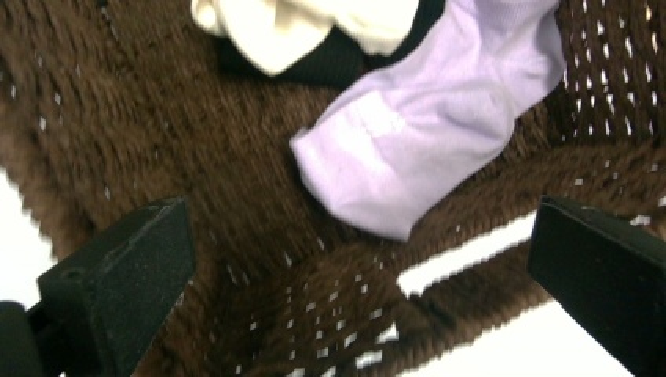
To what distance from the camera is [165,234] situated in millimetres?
75

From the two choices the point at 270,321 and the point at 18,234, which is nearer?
the point at 270,321

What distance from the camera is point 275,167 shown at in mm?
212

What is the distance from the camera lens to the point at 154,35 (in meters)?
0.19

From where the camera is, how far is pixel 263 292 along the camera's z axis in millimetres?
199

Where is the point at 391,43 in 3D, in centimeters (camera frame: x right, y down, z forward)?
(3.1, -7.6, 17.8)

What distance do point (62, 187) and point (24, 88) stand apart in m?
0.03

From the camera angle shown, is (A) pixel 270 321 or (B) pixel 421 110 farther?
(B) pixel 421 110

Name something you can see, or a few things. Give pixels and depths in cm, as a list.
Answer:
- lilac sock (424,134): 19.8 cm

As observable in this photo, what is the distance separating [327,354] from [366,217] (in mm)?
79

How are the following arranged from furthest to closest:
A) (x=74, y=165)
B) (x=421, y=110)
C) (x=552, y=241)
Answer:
1. (x=421, y=110)
2. (x=74, y=165)
3. (x=552, y=241)

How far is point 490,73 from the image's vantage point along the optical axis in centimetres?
21.4

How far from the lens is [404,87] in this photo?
0.676 ft

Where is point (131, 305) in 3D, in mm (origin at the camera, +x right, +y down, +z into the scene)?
(-37, 22, 63)

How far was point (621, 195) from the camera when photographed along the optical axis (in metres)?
0.15

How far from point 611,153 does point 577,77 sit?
55mm

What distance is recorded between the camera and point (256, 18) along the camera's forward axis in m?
0.16

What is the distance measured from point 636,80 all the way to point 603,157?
1.67 inches
